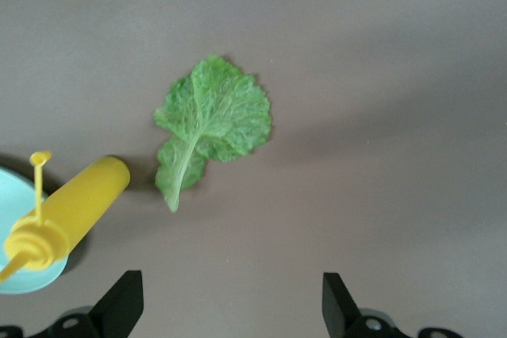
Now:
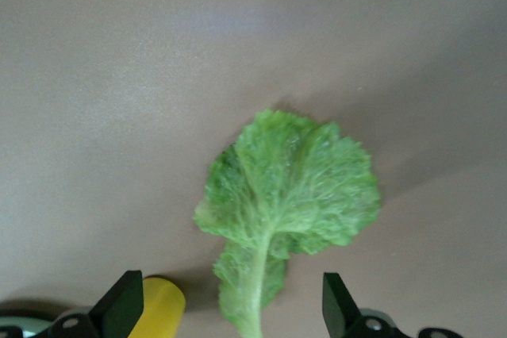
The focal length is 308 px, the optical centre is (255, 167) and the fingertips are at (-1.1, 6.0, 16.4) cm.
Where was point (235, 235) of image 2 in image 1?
[178, 130]
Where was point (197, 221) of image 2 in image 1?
[155, 116]
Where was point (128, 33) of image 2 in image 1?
out of view
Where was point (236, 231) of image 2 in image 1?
[179, 128]
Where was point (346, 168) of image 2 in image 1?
[254, 106]
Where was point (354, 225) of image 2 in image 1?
[251, 143]
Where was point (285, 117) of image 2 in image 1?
[225, 64]
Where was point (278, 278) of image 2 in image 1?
[198, 170]
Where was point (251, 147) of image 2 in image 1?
[200, 74]
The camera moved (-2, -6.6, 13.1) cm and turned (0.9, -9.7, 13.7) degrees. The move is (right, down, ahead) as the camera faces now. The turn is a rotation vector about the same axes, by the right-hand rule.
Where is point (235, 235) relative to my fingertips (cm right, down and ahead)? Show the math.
In image 1: (178, 130)
Lens distortion: small
With the camera's turn undone = (178, 130) rotated by (-0.9, 9.7, -13.7) degrees = (226, 148)
Disparity in y = 148 - 235 = -87 px
Pixels from centre = 148 - 167 = -19 px
Depth = (focal length * move down - pixels from centre * move ahead) / disparity = (308 * (-6.6) - (-19) * 13.1) / (-87) = (-2032.8 - (-248.9)) / (-87) = -1783.9 / (-87) = 20.5 cm
Right of the camera = (x - centre x) * depth / focal length = (235 - 255) * 20.5 / 308 = -1.3 cm
Down from the camera = (y - centre y) * depth / focal length = (235 - 167) * 20.5 / 308 = 4.5 cm
From the fingertips = (right, down, depth) - fingertips = (-1.3, 4.5, 20.5) - (-1.1, 6.0, 16.4) = (-0.2, -1.5, 4.1) cm
Is that point where the fingertips would close? no
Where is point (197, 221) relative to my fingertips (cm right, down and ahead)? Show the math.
In image 1: (155, 116)
Lens distortion: small
With the camera's turn undone = (155, 116) rotated by (-0.9, 9.7, -13.7) degrees = (202, 141)
Disparity in y = 141 - 221 = -80 px
Pixels from centre = 141 - 167 = -26 px
Depth = (focal length * move down - pixels from centre * move ahead) / disparity = (308 * (-6.6) - (-26) * 13.1) / (-80) = (-2032.8 - (-340.6)) / (-80) = -1692.2 / (-80) = 21.2 cm
Right of the camera = (x - centre x) * depth / focal length = (197 - 255) * 21.2 / 308 = -4.0 cm
Down from the camera = (y - centre y) * depth / focal length = (221 - 167) * 21.2 / 308 = 3.7 cm
From the fingertips = (right, down, depth) - fingertips = (-4.0, 3.7, 21.2) - (-1.1, 6.0, 16.4) = (-2.9, -2.3, 4.8) cm
Is that point where the fingertips would close? no
